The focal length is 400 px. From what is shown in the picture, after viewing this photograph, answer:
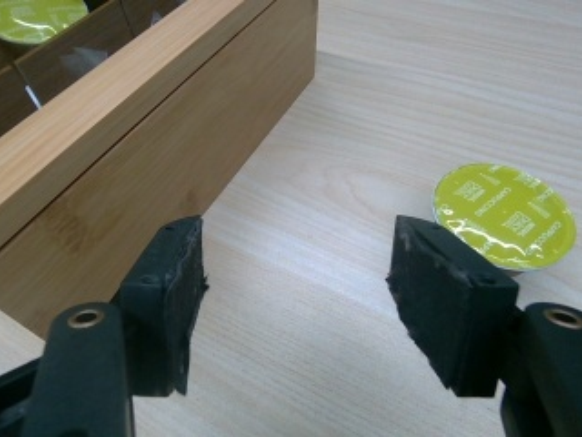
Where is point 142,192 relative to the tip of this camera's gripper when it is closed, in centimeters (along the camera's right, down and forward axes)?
(-6.0, -1.9, 4.2)

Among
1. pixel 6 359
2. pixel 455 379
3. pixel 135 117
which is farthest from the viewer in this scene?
pixel 6 359

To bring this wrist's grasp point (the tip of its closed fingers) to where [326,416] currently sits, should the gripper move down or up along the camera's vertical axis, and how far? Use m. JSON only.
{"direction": "down", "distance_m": 0.066}

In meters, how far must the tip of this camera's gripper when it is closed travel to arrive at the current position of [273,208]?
0.10

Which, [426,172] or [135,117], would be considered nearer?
[135,117]

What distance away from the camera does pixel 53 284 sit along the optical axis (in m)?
0.13

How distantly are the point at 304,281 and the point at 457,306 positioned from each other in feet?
0.38

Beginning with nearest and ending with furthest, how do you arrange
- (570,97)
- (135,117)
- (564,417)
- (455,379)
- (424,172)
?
(564,417) → (455,379) → (135,117) → (424,172) → (570,97)

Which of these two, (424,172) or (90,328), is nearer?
(90,328)

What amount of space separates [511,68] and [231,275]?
0.25 metres

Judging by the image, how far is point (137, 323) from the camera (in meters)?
0.07

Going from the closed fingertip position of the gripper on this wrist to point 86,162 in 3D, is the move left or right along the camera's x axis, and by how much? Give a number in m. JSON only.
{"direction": "left", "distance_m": 0.066}

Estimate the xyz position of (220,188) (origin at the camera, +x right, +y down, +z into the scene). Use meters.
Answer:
(-0.039, -0.016, 0.214)

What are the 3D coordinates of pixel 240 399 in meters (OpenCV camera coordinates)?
(-0.020, 0.071, 0.153)

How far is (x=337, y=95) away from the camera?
26.9 cm

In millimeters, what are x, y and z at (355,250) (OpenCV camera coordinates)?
(31, 15, 195)

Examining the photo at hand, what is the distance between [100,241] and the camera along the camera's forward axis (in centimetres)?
14.2

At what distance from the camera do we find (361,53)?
11.80 inches

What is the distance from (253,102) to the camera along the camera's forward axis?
213mm

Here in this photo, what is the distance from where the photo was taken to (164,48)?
0.482 feet

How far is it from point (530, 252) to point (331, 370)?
8.7 centimetres

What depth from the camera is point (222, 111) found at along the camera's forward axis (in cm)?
18.8

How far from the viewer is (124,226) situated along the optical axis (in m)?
0.15

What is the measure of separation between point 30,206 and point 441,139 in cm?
21.7

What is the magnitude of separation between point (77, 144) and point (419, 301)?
10.6 centimetres

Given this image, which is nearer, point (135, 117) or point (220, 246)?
point (135, 117)

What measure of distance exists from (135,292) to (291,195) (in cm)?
15.4
